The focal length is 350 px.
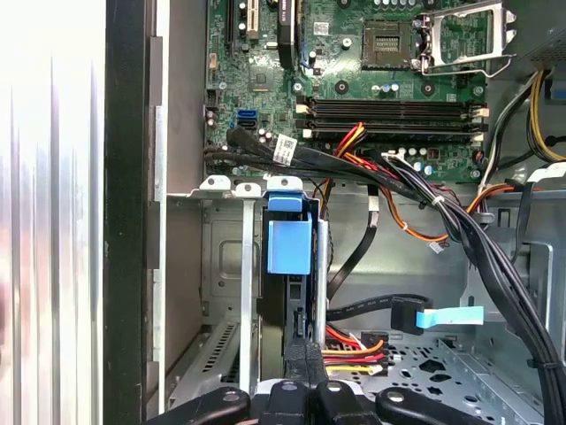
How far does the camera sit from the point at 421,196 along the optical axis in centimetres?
24.9

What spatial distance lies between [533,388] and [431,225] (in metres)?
0.142

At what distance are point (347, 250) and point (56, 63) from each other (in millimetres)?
328

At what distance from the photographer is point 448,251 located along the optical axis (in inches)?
12.77

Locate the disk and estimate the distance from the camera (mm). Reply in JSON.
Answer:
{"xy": [289, 249], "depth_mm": 172}

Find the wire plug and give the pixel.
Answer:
(375, 367)

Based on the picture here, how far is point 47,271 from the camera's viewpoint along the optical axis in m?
0.341

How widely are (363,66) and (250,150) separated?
0.436ft

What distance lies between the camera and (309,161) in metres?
0.240

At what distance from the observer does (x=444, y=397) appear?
233 mm

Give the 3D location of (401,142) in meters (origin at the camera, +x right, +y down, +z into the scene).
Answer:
(0.103, -0.063, 0.302)

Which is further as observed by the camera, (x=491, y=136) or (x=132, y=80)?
(x=491, y=136)

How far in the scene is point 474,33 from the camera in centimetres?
29.9

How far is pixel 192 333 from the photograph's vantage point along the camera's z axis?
0.948 ft

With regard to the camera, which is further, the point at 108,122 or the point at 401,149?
the point at 401,149

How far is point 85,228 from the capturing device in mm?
337

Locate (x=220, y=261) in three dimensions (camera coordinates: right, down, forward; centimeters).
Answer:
(-5.6, 4.3, 32.8)

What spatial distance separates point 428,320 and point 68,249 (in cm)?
33.1

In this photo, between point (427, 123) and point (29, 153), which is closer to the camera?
point (427, 123)
